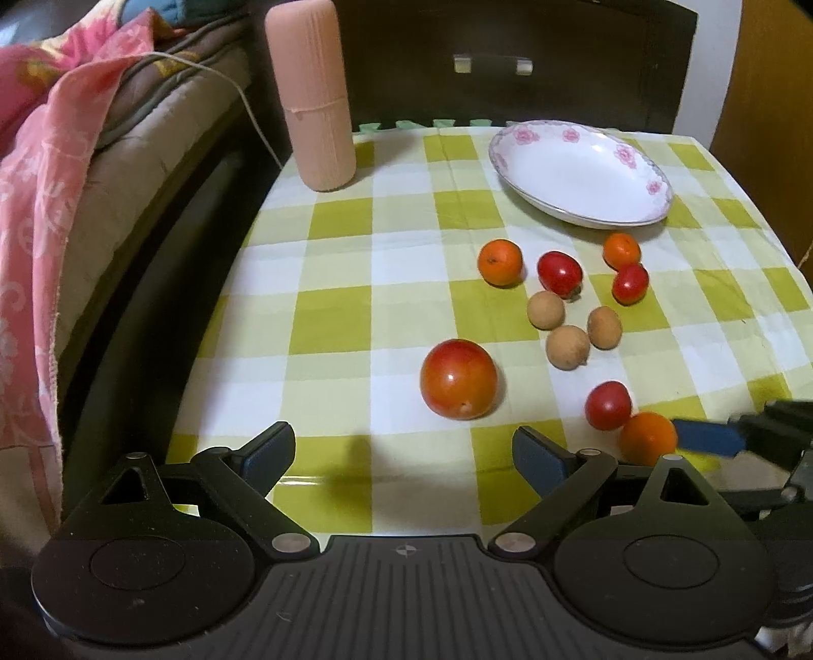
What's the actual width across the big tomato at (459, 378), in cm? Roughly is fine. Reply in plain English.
The physical width of the big tomato at (459, 378) comes out to 4 centimeters.
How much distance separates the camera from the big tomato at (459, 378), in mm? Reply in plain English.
The distance from the camera to the big tomato at (459, 378) is 190 millimeters.
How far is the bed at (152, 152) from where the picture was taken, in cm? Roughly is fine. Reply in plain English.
Looking through the camera, the bed at (152, 152) is about 21 centimeters away.
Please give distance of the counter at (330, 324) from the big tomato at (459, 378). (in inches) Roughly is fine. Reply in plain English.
In the real scene, the counter at (330, 324) and the big tomato at (459, 378) are separated by 4 inches, point to point.
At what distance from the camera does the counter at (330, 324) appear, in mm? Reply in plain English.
In this image, the depth of the counter at (330, 324) is roughly 257 millimeters.
